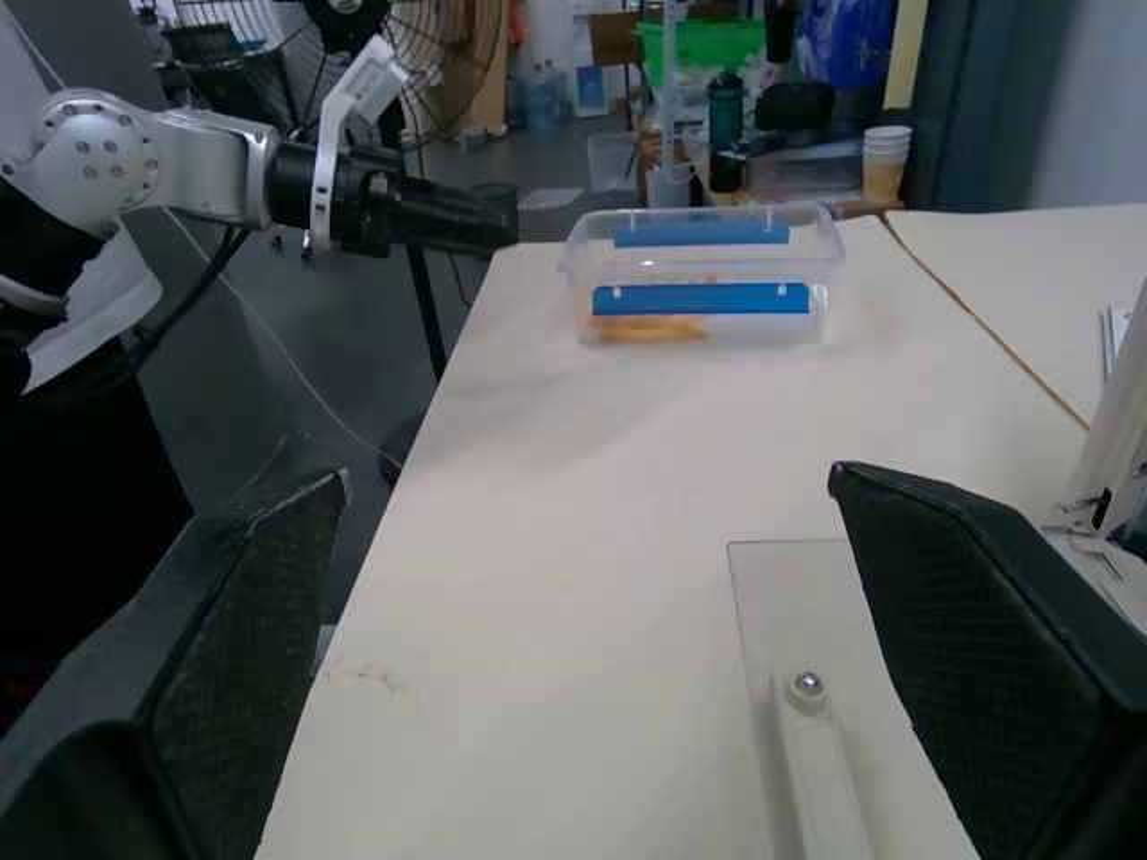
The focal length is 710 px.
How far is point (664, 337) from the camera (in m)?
0.512
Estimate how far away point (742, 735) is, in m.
0.252
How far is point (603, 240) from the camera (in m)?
0.600
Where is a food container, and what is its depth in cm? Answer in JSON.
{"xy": [739, 273], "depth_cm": 46.7}
